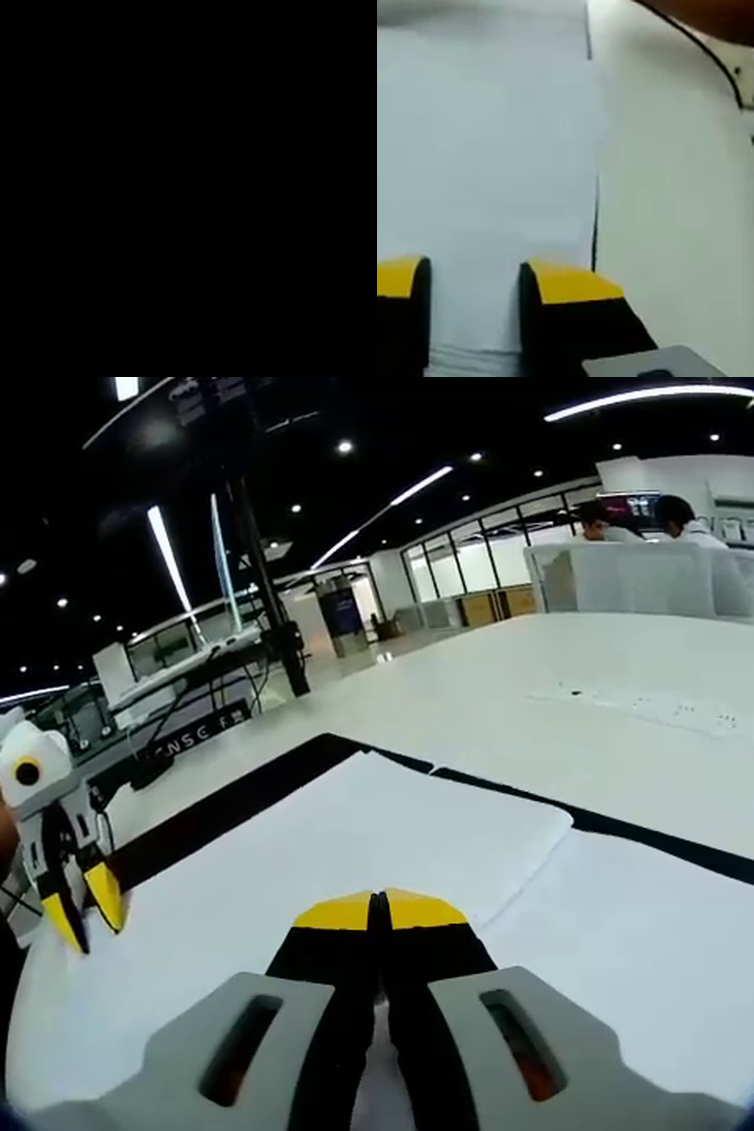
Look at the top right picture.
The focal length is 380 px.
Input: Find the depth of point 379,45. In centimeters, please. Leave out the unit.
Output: 21.8
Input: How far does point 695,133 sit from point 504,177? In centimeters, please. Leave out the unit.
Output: 13.1
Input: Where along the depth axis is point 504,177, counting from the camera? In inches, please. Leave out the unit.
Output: 6.5
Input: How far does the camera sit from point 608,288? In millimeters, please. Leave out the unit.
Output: 104
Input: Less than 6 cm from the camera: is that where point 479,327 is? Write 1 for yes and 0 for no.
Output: 0
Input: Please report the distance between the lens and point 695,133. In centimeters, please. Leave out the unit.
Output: 22.9
